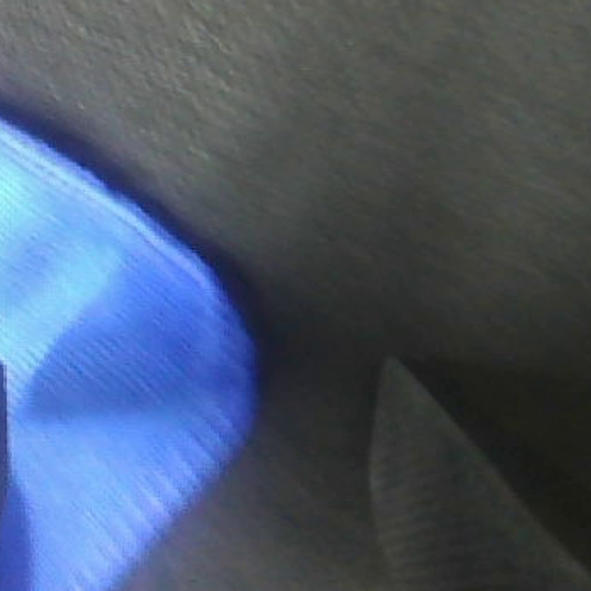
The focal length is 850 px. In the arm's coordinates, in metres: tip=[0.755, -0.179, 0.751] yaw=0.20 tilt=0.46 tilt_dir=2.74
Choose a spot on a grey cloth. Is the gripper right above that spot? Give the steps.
Grey cloth: pixel (413, 67)
Going straight down, the gripper lands at: (211, 403)
Gap right in the image ≈ 0.027 m
Gap up in the image ≈ 0.050 m
Image right, in the arm's axes = (cos(yaw), sin(yaw)) = (cos(0.20), sin(0.20)) = (0.980, 0.199)
Image up, in the arm's axes = (-sin(yaw), cos(yaw)) = (-0.199, 0.980)
Move = gap right × image right + gap up × image up = 0.027 × (0.980, 0.199) + 0.050 × (-0.199, 0.980) = (0.017, 0.054) m
Goal = tip + move = (0.755, -0.179) + (0.017, 0.054) = (0.772, -0.125) m
Distance to move = √(0.017² + 0.054²) = 0.057 m
Lined up (within 0.02 m)? 0.057 ≥ 0.02, so no
